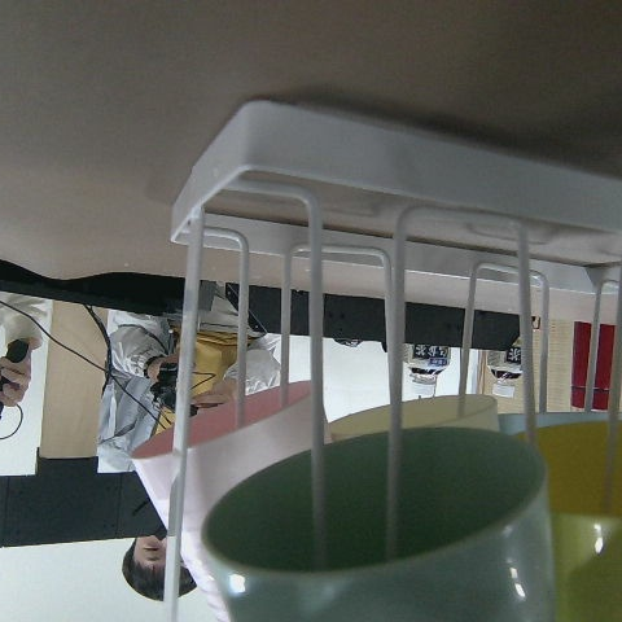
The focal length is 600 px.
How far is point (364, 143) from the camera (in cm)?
13.1
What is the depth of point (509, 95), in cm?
11.4
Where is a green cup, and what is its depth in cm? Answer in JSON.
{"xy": [252, 528], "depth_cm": 15.0}
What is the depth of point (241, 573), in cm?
10.8
